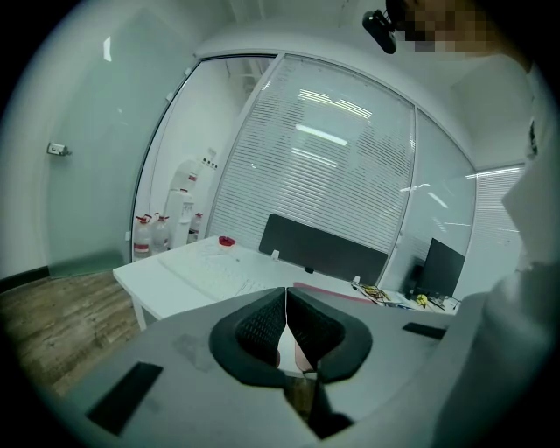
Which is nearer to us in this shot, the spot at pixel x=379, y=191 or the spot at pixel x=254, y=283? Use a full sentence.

For the spot at pixel x=379, y=191 versus the spot at pixel x=254, y=283, closer to the camera is the spot at pixel x=254, y=283.

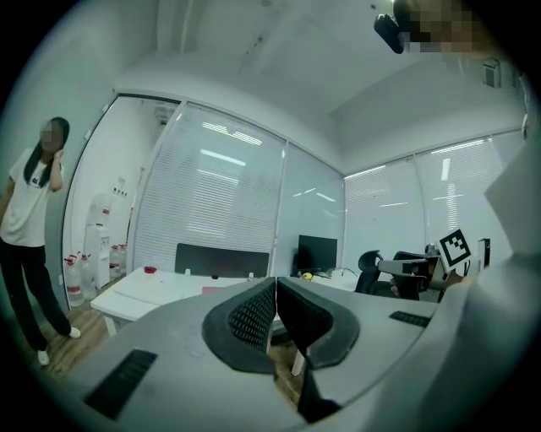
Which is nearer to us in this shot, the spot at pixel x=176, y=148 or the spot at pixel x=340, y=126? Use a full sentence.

For the spot at pixel x=176, y=148 versus the spot at pixel x=340, y=126, closer to the camera is the spot at pixel x=176, y=148.

